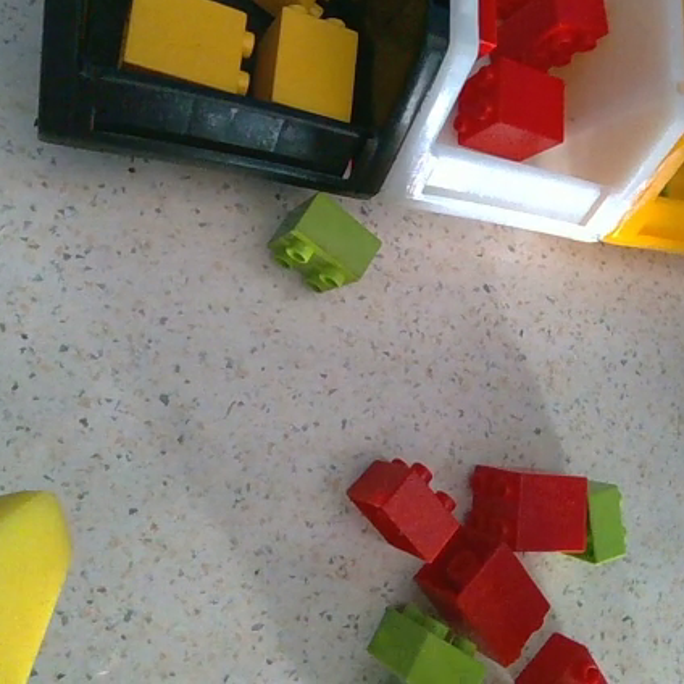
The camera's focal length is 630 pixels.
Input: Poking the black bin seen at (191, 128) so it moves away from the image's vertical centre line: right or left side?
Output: right
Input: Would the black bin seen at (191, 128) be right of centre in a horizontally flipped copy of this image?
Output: yes
